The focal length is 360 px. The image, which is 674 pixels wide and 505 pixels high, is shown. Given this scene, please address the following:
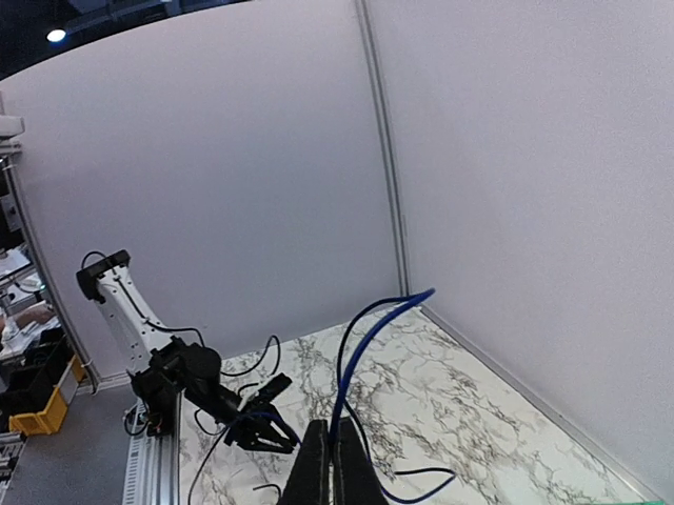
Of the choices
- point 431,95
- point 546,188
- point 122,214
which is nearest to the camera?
point 546,188

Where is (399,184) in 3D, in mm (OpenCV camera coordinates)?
(204, -187, 1016)

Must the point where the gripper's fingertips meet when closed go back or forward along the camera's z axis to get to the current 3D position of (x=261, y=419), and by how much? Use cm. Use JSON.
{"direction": "forward", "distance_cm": 43.2}

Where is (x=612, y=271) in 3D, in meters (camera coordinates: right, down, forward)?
(0.412, 0.032, 0.416)

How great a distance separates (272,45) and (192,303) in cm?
73.0

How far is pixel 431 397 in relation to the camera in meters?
0.70

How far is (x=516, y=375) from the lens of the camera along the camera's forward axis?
685 millimetres

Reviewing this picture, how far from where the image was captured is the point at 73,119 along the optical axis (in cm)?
72.3

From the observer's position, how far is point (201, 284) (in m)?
0.95

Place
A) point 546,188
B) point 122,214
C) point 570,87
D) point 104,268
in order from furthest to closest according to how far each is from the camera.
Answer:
point 122,214 > point 104,268 > point 546,188 > point 570,87

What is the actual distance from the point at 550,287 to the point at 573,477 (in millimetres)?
337

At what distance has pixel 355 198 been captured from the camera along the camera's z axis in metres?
1.03

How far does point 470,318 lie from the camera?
2.727 ft

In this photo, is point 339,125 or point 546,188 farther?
point 339,125

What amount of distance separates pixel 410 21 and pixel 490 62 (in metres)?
0.28

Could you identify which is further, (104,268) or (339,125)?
(339,125)

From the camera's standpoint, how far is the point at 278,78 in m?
0.87

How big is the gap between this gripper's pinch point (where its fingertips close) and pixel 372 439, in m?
0.62

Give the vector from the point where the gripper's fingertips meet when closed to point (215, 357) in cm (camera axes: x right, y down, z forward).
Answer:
(-17.6, 11.4, 43.6)

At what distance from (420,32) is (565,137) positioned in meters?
0.43

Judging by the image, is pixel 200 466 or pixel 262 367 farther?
pixel 262 367

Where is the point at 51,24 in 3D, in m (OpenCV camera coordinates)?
(-2.988, -2.431, 2.583)

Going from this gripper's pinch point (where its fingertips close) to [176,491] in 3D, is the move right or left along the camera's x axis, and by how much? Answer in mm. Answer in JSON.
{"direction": "left", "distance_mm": 292}

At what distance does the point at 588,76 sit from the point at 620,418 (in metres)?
0.53

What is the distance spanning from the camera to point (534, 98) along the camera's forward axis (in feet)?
1.56

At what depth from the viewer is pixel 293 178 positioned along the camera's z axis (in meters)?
0.96

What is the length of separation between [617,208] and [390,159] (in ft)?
2.29
